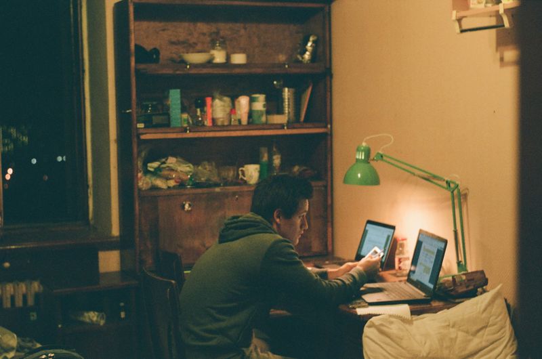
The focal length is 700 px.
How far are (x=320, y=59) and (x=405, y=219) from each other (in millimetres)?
1274

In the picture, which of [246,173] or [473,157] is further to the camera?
[246,173]

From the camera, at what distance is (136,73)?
13.6 ft

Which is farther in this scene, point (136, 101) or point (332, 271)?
point (136, 101)

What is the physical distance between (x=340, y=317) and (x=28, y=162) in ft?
8.05

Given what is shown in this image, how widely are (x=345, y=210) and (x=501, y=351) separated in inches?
68.8

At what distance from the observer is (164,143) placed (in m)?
4.45

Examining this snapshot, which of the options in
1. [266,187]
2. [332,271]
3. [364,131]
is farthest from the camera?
[364,131]

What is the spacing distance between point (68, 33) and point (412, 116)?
2.32 m

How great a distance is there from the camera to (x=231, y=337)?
2570 mm

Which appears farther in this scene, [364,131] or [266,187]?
[364,131]

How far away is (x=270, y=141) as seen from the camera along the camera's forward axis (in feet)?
15.5

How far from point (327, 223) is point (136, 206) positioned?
1.25 m

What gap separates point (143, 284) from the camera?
2.82 m

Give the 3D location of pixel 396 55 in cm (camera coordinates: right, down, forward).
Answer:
(68, -67, 383)

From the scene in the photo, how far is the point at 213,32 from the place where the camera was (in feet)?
14.9

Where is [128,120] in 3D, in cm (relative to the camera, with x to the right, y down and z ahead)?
(-84, -34, 415)

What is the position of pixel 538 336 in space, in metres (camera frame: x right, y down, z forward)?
(1.10, 0.64, 2.88)

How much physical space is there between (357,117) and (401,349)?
1.80 metres

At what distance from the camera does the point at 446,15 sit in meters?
3.39

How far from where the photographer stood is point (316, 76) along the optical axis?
4566mm

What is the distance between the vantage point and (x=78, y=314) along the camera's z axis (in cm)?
410

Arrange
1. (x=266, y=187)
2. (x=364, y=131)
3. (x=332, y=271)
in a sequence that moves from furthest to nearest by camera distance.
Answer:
(x=364, y=131)
(x=332, y=271)
(x=266, y=187)
